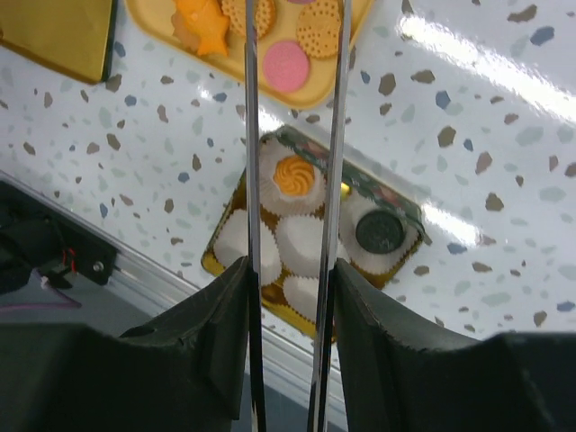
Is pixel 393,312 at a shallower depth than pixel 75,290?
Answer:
Yes.
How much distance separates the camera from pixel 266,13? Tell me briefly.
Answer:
About 29.9 cm from the camera.
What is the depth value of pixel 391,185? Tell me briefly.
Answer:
34.9 cm from the camera.
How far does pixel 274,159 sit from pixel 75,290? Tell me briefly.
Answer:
Roughly 39.8 cm in a straight line.
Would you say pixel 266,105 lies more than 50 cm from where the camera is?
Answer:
No.
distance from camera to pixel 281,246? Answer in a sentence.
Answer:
It's about 37.7 cm away.
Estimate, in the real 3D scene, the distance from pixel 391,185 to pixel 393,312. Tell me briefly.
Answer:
Straight line: 27.7 cm.
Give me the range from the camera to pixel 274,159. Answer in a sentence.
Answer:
The depth is 35.8 cm.
